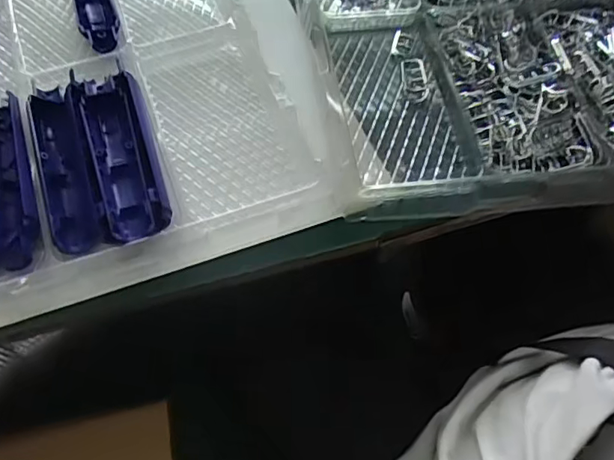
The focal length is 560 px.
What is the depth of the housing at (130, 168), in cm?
46.2
